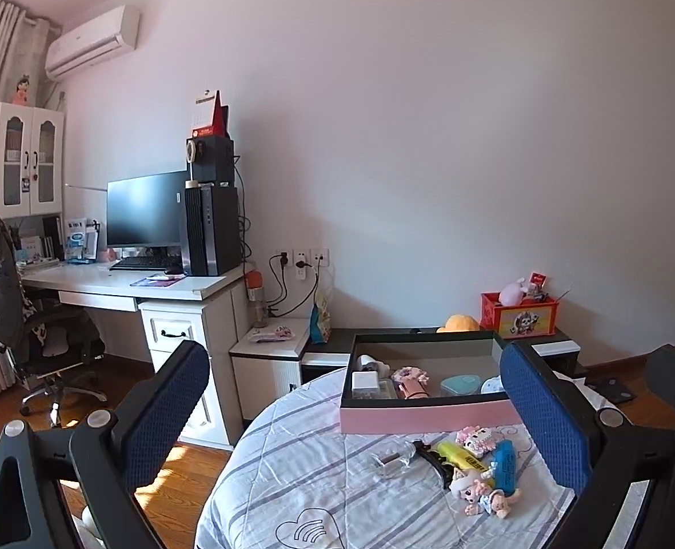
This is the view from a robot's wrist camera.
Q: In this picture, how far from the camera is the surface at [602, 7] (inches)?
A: Close to 46.0 inches.
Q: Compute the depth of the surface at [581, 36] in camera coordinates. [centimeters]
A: 125.3 centimeters.
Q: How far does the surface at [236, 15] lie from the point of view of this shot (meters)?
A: 1.467 meters, roughly.
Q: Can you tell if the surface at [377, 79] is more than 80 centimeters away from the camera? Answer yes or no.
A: Yes.
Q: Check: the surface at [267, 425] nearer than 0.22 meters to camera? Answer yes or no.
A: No.
